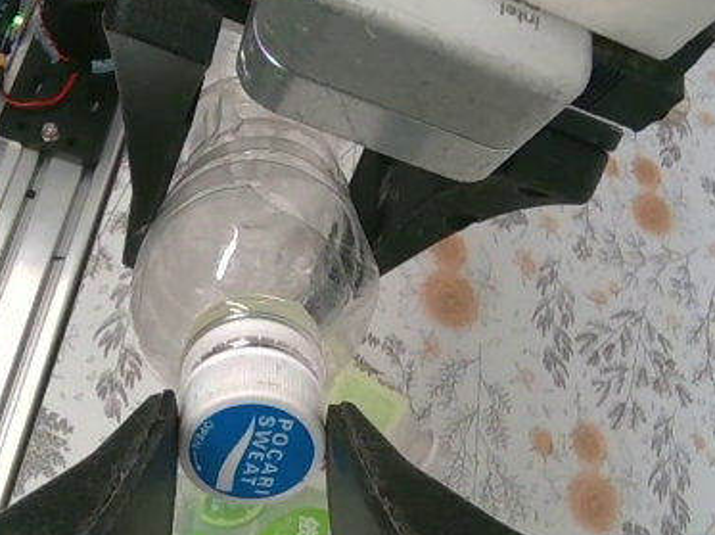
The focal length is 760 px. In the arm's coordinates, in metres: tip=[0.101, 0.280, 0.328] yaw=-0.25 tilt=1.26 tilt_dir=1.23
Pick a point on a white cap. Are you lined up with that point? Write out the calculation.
White cap: at (250, 372)
Spot straight below the gripper: (251, 417)
Error right in the image ≈ -0.002 m
Error up in the image ≈ 0.007 m
Image right, in the arm's axes = (cos(yaw), sin(yaw)) = (cos(-0.25), sin(-0.25)) = (0.969, -0.247)
Image up, in the arm's axes = (-sin(yaw), cos(yaw)) = (0.247, 0.969)
Move = error right * image right + error up * image up = -0.002 * (0.969, -0.247) + 0.007 * (0.247, 0.969) = (0.000, 0.007) m
New position = tip + move = (0.101, 0.280) + (0.000, 0.007) = (0.101, 0.287) m
Length of the move = sqrt(0.000^2 + 0.007^2) = 0.007 m
Lined up (within 0.02 m)? 0.007 < 0.02, so yes
